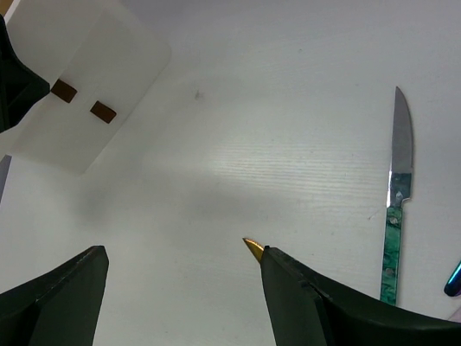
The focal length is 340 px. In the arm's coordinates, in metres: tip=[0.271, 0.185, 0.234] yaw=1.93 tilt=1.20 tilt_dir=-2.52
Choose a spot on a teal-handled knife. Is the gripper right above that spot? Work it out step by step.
Teal-handled knife: at (401, 169)
Spot straight below the gripper: (319, 278)
Offset right in the image ≈ 0.084 m
Offset up in the image ≈ 0.095 m
Image right, in the arm's axes = (cos(yaw), sin(yaw)) = (cos(1.93), sin(1.93)) = (-0.352, 0.936)
Image up, in the arm's axes = (-sin(yaw), cos(yaw)) = (-0.936, -0.352)
Move = offset right · image right + offset up · image up = 0.084 · (-0.352, 0.936) + 0.095 · (-0.936, -0.352) = (-0.118, 0.045) m
Goal = tip + move = (0.271, 0.185) + (-0.118, 0.045) = (0.153, 0.230) m
Length of the move = √((-0.118)² + 0.045²) = 0.126 m
Lined up (within 0.02 m)? 0.126 ≥ 0.02, so no
